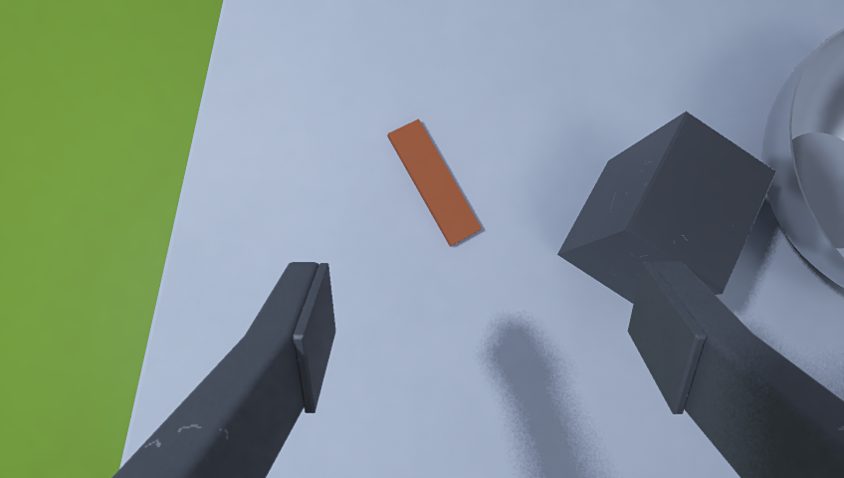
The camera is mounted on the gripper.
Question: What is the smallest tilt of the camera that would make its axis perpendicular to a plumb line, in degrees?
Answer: 76

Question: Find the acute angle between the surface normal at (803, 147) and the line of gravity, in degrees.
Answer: 0

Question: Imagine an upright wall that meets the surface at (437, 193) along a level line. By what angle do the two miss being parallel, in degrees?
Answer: 90

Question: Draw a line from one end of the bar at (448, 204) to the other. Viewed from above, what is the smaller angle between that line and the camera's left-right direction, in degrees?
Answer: 60

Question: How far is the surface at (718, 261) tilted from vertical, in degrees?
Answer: 90

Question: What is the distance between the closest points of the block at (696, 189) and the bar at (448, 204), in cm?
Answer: 3.9

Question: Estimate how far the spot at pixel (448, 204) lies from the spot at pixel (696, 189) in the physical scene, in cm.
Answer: 10.2

